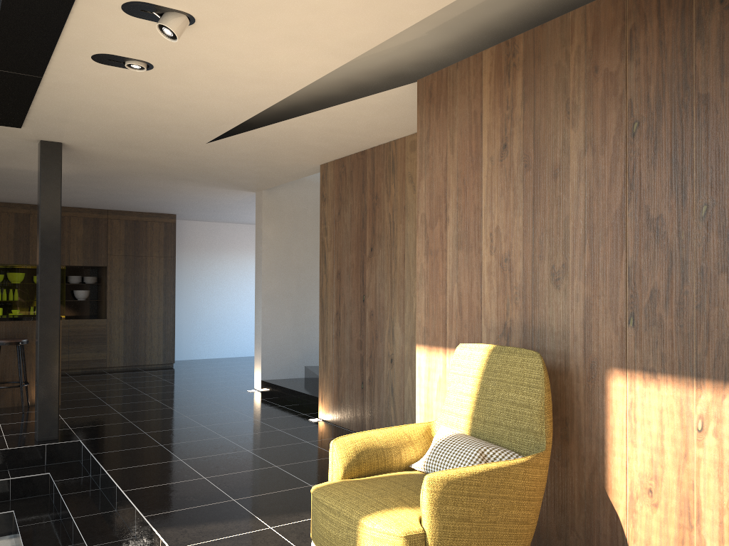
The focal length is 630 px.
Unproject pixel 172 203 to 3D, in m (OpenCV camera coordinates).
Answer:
(-2.98, -1.21, 9.80)

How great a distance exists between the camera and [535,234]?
10.4 ft

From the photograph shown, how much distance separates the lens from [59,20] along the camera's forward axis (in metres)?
3.09

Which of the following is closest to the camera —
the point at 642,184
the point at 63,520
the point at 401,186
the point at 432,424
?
the point at 642,184

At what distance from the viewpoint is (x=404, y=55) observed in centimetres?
441

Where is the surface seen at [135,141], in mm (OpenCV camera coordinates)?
(-2055, -1263, 5668)

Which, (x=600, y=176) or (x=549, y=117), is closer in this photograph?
(x=600, y=176)

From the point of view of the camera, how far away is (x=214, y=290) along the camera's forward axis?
1246 cm

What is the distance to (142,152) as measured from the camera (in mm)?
6141

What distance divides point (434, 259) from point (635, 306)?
136 cm

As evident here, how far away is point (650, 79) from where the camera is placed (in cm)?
264

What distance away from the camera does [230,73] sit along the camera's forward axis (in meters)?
3.88

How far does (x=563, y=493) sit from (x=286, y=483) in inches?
83.6

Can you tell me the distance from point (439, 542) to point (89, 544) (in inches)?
98.5

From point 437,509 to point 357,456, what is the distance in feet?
2.09

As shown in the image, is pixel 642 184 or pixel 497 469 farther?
pixel 642 184

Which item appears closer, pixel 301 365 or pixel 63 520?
pixel 63 520

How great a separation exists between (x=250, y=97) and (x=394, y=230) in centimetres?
180

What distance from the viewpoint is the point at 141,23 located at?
3162 millimetres

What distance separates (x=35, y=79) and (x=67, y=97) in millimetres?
432

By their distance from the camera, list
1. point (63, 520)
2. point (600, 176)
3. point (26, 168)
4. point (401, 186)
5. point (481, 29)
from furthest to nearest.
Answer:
point (26, 168)
point (401, 186)
point (63, 520)
point (481, 29)
point (600, 176)

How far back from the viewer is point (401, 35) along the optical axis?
408cm

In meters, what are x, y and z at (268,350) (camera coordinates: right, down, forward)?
(-1.29, 0.92, 8.46)
